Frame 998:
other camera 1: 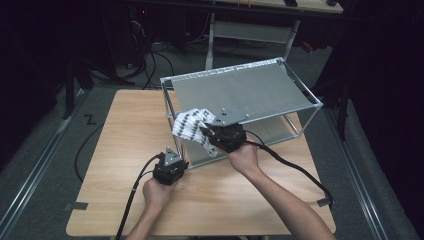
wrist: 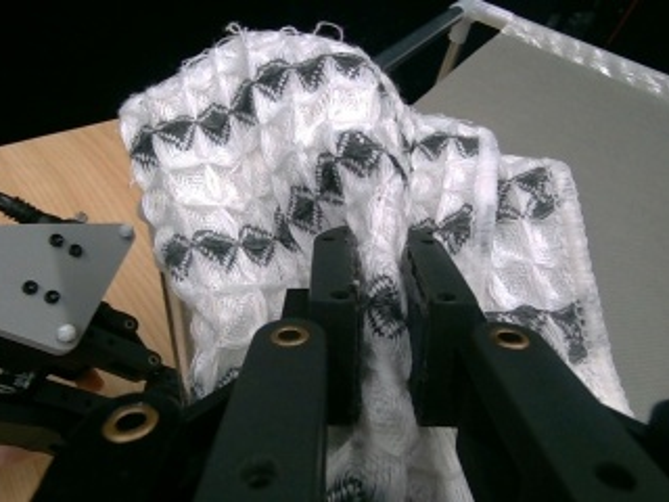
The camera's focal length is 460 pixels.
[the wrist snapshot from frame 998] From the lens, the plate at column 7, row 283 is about 15 centimetres away.
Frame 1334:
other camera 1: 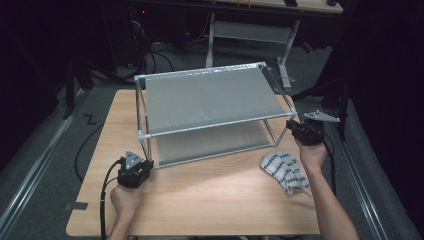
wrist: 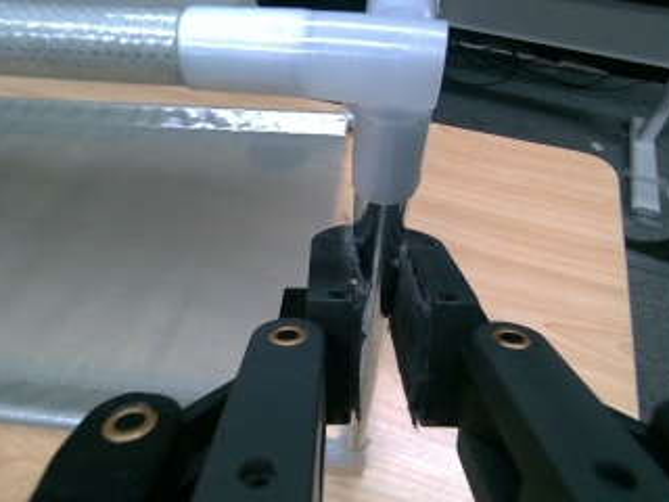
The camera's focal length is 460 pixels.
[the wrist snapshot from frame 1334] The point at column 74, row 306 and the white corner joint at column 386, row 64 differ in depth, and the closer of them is the white corner joint at column 386, row 64.
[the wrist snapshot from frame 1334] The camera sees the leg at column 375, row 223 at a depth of 9 centimetres.
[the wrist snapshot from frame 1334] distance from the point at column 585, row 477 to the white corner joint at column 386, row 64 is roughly 6 centimetres
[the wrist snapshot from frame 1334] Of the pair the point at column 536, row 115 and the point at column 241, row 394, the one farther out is the point at column 536, row 115.
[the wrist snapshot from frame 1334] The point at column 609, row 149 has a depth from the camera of 138 centimetres.
